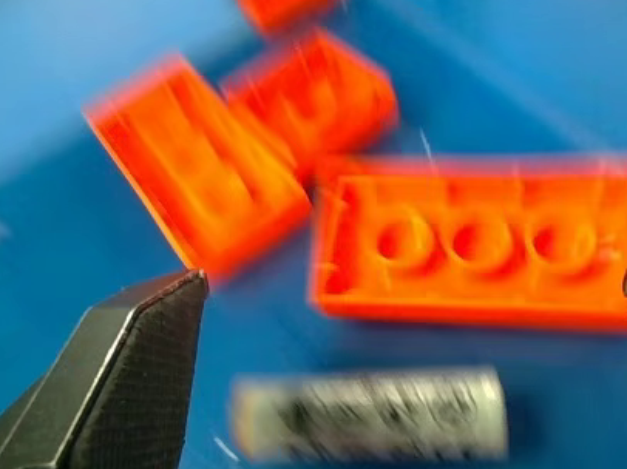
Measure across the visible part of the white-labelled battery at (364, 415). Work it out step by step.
Physical size ≈ 5.3 cm
Endpoints: (232, 418), (505, 412)
Size in the image = √((505 − 232)² + (418 − 412)²) = 273 px
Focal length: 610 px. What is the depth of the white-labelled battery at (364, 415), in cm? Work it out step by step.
Depth = focal length × physical size / size in the image = 610 × 5.3 / 273 = 11.8 cm
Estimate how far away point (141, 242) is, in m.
0.154
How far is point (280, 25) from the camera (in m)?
0.184
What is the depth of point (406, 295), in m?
0.126
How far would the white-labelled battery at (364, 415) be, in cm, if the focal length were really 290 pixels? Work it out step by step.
Depth = focal length × physical size / size in the image = 290 × 5.3 / 273 = 5.6 cm
